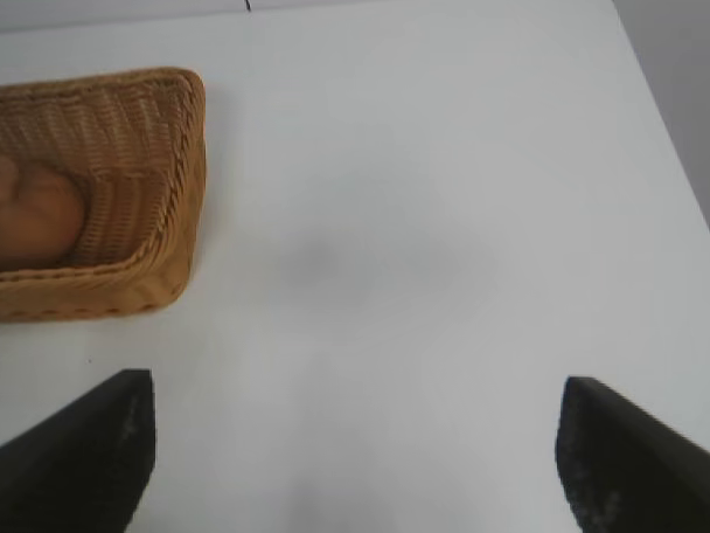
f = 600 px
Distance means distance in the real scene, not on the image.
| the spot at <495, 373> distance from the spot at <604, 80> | 30.1cm. |
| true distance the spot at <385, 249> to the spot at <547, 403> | 15.1cm. |
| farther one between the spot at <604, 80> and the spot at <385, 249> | The spot at <604, 80>. |
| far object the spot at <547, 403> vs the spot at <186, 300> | The spot at <186, 300>. |
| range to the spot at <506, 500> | 33.9cm. |
